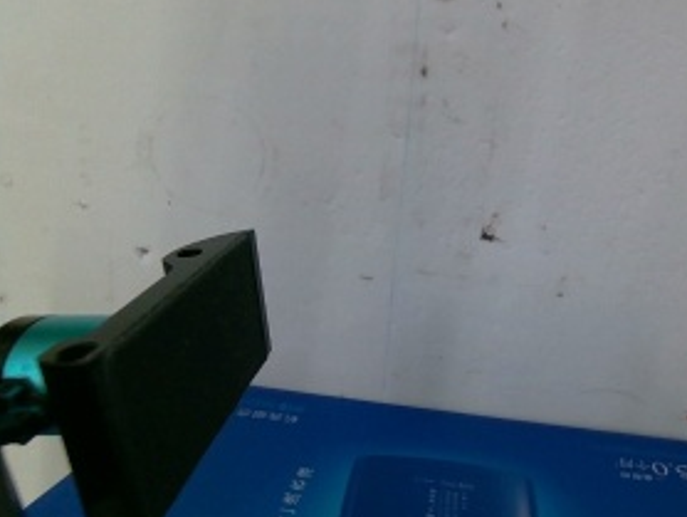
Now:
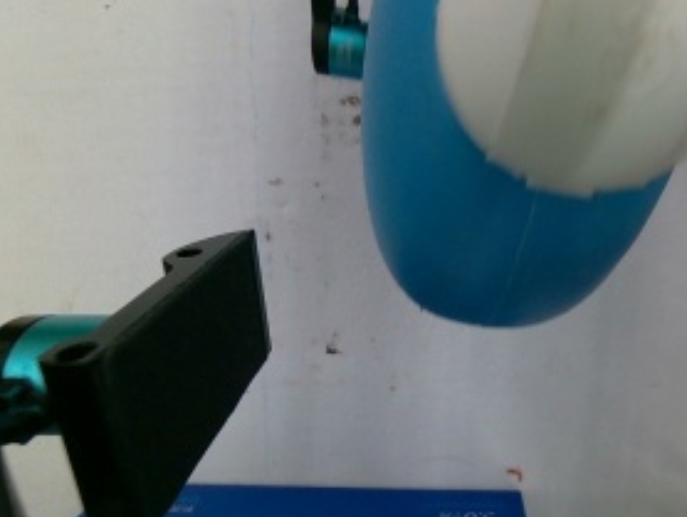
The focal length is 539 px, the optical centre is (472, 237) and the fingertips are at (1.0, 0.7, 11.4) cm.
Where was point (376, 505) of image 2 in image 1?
[533, 441]
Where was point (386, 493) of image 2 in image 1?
[538, 428]
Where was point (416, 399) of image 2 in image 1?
[587, 312]
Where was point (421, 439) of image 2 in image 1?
[585, 364]
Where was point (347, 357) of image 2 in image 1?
[506, 247]
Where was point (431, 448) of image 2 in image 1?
[596, 378]
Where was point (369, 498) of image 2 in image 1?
[519, 431]
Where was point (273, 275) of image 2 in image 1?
[423, 127]
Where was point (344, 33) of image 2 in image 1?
out of view
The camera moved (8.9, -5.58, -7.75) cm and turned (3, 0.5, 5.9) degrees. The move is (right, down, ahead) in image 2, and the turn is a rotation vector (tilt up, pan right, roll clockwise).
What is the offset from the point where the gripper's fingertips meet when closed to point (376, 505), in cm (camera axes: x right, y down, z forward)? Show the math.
Match in image 1: (533, 441)
Lens distortion: small
Corrected for the turn = (533, 441) rotated by (-3, -0.5, -5.9) degrees = (552, 466)
Shift in x = 552 − 376 = 176 px
Pixels from centre = 552 − 472 = 80 px
Depth = (focal length × move right − pixels from centre × move ahead) ÷ shift = (539 × 8.9 − 80 × (-7.75)) ÷ 176 = (4797.1 − (-620)) ÷ 176 = 5417.1 ÷ 176 = 30.8 cm
Right of the camera ≈ -5.5 cm
Down from the camera ≈ 15.5 cm
From the fingertips = (right, down, depth) − fingertips = (-5.5, 15.5, 30.8) − (1.0, 0.7, 11.4) = (-6.5, 14.8, 19.4) cm
Between the fingers? no
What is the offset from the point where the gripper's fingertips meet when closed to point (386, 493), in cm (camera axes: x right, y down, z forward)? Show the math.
Match in image 1: (538, 428)
Lens distortion: small
Corrected for the turn = (538, 428) rotated by (-3, -0.5, -5.9) degrees = (556, 452)
Shift in x = 556 − 386 = 170 px
Pixels from centre = 556 − 472 = 84 px
Depth = (focal length × move right − pixels from centre × move ahead) ÷ shift = (539 × 8.9 − 84 × (-7.75)) ÷ 170 = (4797.1 − (-651)) ÷ 170 = 5448.1 ÷ 170 = 32.0 cm
Right of the camera ≈ -5.1 cm
Down from the camera ≈ 15.4 cm
From the fingertips = (right, down, depth) − fingertips = (-5.1, 15.4, 32.0) − (1.0, 0.7, 11.4) = (-6.1, 14.7, 20.6) cm
Between the fingers? no
